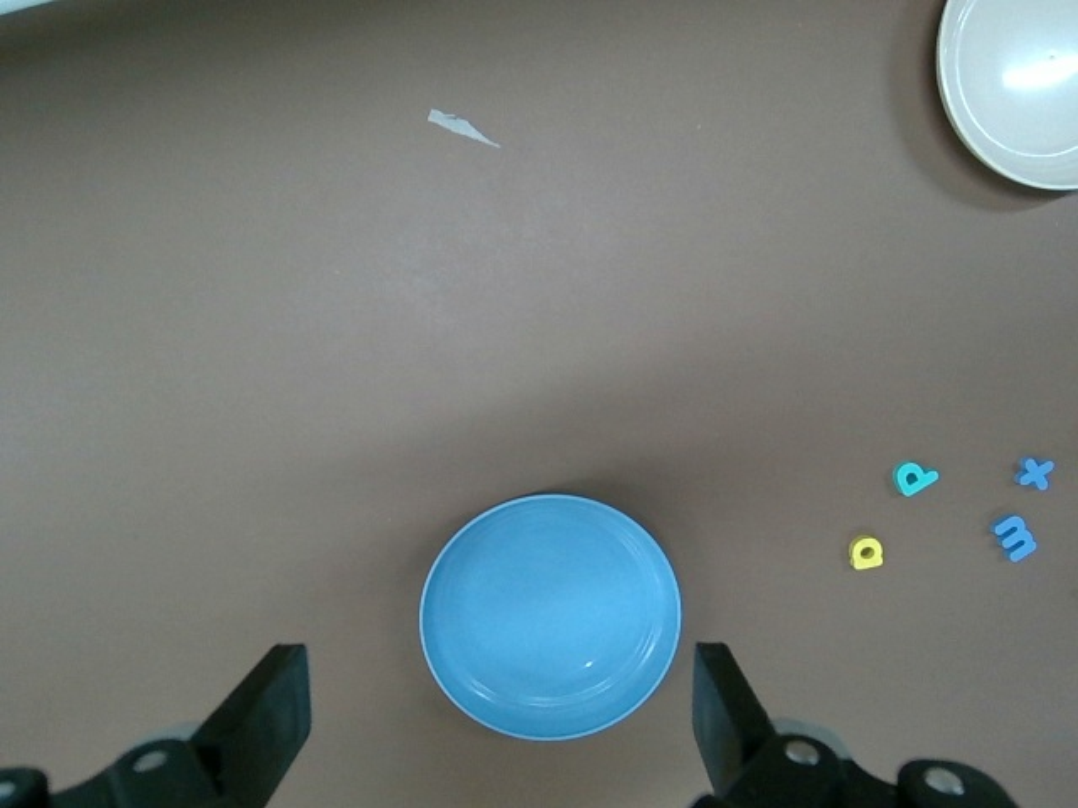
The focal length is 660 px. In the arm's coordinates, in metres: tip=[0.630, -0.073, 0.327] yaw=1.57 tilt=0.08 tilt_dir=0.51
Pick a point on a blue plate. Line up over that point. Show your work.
Blue plate: pixel (551, 601)
Spot straight below the gripper: (512, 422)
Gap right in the image: about 0.027 m
Gap up in the image: about -0.141 m
Image right, in the arm's axes = (cos(yaw), sin(yaw)) = (cos(1.57), sin(1.57)) = (0.001, 1.000)
Image up, in the arm's axes = (-sin(yaw), cos(yaw)) = (-1.000, 0.001)
Move = gap right * image right + gap up * image up = 0.027 * (0.001, 1.000) + (-0.141) * (-1.000, 0.001) = (0.141, 0.027) m
Target = tip + move = (0.630, -0.073) + (0.141, 0.027) = (0.771, -0.046) m
Length of the move = sqrt(0.141^2 + 0.027^2) = 0.144 m
Already lined up (within 0.02 m)? 0.144 >= 0.02, so no
